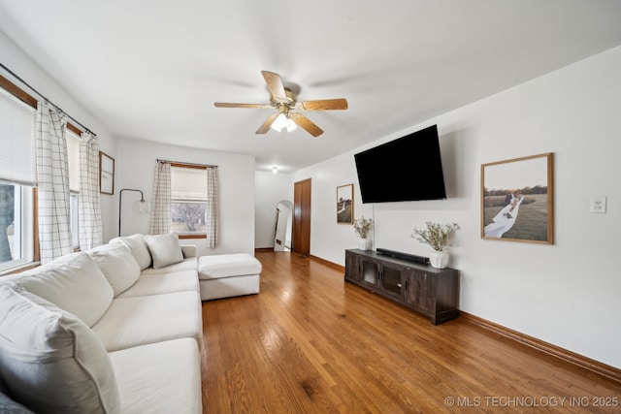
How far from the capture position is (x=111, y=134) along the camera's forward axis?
147 inches

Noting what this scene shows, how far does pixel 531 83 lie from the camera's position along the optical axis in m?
2.15

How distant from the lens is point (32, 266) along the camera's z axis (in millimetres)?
1921

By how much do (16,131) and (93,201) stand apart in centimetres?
121

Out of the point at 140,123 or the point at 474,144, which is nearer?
the point at 474,144

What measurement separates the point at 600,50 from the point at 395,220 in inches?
97.4

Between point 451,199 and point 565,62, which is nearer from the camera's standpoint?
point 565,62

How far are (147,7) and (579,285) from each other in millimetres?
3771

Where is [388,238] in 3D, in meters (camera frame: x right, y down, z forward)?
(1.26, 0.50, 3.66)

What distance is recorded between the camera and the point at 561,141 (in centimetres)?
198

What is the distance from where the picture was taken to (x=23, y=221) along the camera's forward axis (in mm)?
1923

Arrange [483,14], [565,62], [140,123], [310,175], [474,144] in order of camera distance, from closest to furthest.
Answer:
1. [483,14]
2. [565,62]
3. [474,144]
4. [140,123]
5. [310,175]

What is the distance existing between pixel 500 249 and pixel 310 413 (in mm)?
2328

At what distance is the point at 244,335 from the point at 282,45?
2.52 metres

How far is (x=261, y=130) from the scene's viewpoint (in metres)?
2.72

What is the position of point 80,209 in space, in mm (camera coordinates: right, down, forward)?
(-2663, 34, 2623)

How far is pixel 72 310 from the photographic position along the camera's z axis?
1231 mm

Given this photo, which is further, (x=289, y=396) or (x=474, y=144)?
(x=474, y=144)

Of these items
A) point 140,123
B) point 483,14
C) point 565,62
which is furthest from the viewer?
point 140,123

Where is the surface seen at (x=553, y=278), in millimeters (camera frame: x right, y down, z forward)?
(2140, 632, 1998)

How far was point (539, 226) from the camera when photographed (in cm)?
207

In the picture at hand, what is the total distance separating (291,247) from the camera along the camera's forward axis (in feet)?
22.7

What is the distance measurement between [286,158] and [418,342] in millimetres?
4224
